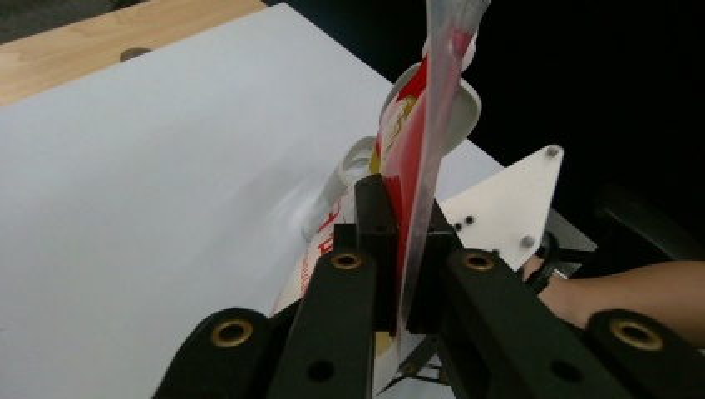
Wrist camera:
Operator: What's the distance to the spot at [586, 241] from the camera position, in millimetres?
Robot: about 1414 millimetres
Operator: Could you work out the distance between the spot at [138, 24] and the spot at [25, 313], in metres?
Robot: about 0.369 metres
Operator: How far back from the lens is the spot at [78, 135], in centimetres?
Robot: about 32.3 centimetres
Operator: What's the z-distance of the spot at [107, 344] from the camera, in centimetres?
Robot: about 25.0 centimetres
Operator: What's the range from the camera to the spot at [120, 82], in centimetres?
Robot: about 37.0 centimetres
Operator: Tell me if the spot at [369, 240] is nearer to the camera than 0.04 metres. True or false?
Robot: false
